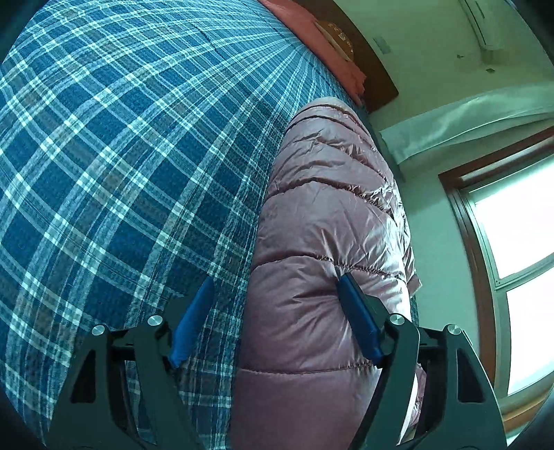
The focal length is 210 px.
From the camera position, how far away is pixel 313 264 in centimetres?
11.0

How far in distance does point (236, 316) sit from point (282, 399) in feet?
0.243

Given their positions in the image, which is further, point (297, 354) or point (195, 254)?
point (195, 254)

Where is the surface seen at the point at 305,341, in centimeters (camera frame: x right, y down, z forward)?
(1.3, 5.4, 9.0)

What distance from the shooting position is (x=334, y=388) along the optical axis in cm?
7.2

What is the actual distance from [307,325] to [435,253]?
88.9 cm

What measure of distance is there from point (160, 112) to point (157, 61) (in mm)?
72

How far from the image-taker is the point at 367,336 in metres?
0.073

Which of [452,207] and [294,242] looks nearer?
[294,242]

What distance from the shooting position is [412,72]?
107.8cm

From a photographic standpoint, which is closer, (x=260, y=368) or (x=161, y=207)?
(x=260, y=368)

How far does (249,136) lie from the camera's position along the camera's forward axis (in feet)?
0.681

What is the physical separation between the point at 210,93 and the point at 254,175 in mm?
100

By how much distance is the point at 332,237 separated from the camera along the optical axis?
0.117 m

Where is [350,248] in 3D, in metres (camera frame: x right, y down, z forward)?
(0.042, 0.013, 0.117)

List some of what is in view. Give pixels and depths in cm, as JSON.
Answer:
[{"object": "quilted shiny pink puffer jacket", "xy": [322, 242], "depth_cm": 11.5}]

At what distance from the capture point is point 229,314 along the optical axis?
0.136 meters

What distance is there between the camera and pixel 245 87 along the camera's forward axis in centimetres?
23.1
